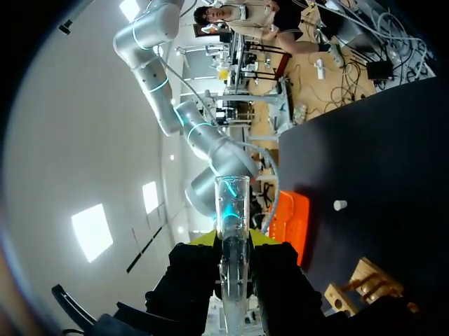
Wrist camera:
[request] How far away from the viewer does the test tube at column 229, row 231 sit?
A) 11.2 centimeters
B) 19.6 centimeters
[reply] A
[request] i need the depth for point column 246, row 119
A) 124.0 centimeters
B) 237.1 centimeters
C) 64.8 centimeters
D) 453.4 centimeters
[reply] D
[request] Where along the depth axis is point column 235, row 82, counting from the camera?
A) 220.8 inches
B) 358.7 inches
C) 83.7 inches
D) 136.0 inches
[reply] C
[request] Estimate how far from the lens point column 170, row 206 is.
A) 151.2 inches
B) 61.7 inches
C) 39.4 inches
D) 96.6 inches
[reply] A
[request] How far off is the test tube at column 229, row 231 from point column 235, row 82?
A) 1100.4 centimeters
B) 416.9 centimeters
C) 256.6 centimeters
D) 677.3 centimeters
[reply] C
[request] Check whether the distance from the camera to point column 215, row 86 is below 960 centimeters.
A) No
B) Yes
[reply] B
